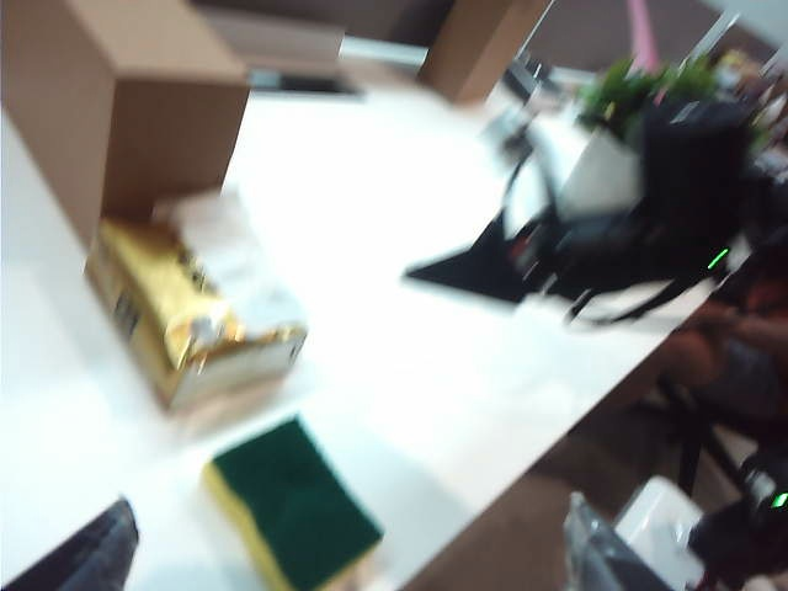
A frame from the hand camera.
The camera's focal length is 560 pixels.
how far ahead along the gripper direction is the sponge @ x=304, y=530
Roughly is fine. About 16 centimetres
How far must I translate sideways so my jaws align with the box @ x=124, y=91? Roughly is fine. 16 centimetres left
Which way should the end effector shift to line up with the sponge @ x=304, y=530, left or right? Left
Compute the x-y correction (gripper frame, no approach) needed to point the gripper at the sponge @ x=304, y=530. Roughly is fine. 5 centimetres left, then 21 centimetres down
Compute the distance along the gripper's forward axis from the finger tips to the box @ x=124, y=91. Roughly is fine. About 28 centimetres
